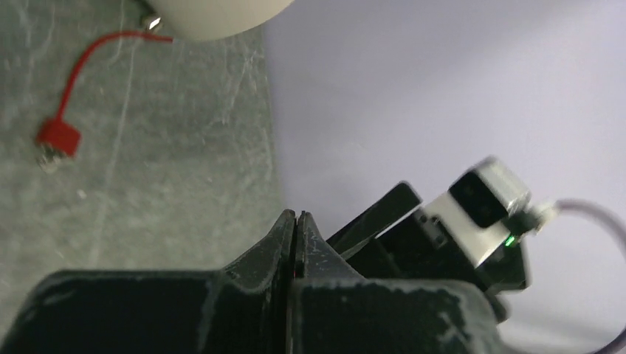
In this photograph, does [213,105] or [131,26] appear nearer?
[131,26]

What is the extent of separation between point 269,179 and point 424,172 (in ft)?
1.203

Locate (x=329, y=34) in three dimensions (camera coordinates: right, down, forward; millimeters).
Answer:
(43, -356, 780)

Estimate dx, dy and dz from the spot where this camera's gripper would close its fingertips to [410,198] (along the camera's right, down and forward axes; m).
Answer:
(0.084, -0.002, 0.102)

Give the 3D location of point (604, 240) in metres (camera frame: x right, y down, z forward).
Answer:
(0.612, 0.129, 0.659)

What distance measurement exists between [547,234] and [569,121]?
24.6 cm

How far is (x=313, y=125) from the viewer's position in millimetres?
823

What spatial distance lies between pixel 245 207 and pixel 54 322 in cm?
65.3

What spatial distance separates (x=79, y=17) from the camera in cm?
37.5

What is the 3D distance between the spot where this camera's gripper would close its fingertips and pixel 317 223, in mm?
713

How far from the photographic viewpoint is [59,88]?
0.351 metres

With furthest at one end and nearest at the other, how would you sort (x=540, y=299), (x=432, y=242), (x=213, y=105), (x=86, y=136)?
(x=540, y=299), (x=213, y=105), (x=86, y=136), (x=432, y=242)

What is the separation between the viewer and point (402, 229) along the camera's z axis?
0.864ft

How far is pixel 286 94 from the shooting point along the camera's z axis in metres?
0.840

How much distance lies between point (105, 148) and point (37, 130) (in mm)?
73

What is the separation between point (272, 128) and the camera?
2.645 ft

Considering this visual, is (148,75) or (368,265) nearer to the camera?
(368,265)

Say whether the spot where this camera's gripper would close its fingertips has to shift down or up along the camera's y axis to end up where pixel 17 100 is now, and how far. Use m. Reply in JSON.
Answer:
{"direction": "up", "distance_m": 0.096}

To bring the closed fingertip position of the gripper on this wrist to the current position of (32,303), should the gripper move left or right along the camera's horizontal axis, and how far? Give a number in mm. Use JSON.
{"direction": "left", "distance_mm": 23}

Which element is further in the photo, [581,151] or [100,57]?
[581,151]

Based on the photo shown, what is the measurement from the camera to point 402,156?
29.70 inches

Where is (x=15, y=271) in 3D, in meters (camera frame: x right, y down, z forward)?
(-0.286, 0.090, 0.305)

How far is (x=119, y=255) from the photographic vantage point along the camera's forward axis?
0.403 meters

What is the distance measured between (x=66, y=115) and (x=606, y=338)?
1072 mm

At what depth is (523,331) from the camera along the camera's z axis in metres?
0.749

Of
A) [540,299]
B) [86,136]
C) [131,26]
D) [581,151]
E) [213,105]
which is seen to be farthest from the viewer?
[540,299]

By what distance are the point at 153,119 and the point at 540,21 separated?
74.3 centimetres
